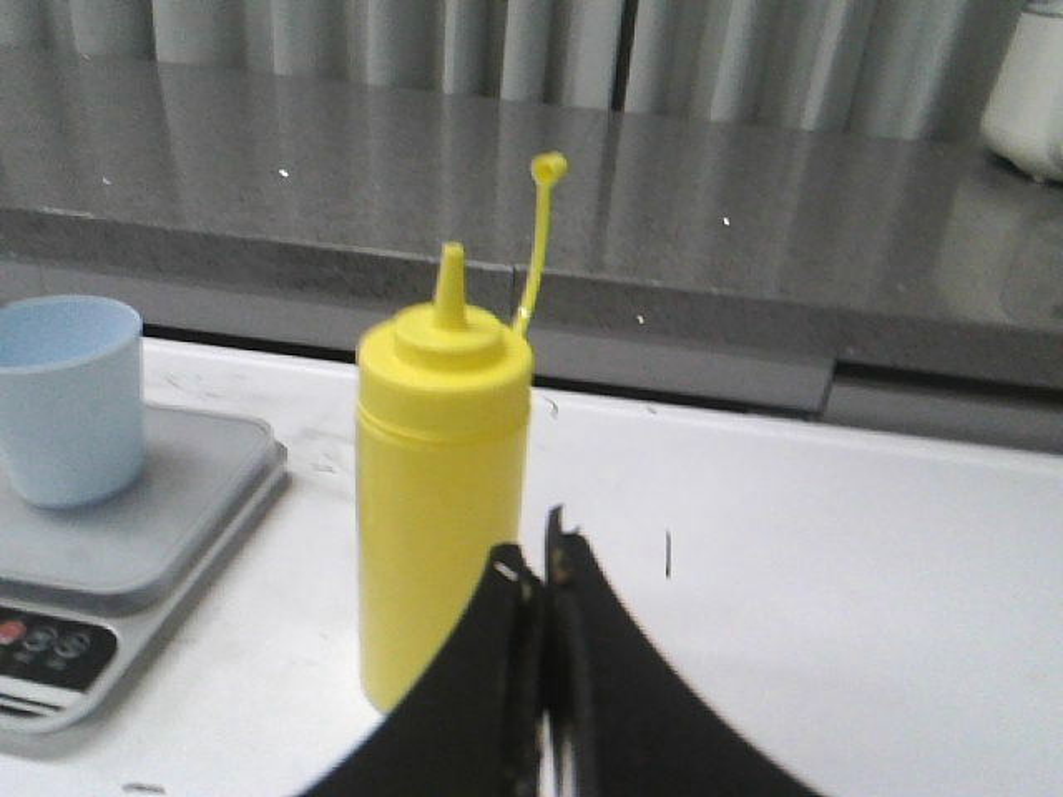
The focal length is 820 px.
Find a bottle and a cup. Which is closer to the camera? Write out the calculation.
Bottle: at (444, 389), depth ≈ 26.4 cm
Cup: at (72, 405), depth ≈ 35.3 cm
Comparison: 26.4 < 35.3
Answer: bottle
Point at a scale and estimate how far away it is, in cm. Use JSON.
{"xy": [105, 576], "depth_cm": 35.4}
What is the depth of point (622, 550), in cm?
44.5
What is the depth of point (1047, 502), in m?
0.516
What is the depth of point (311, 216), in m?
0.612
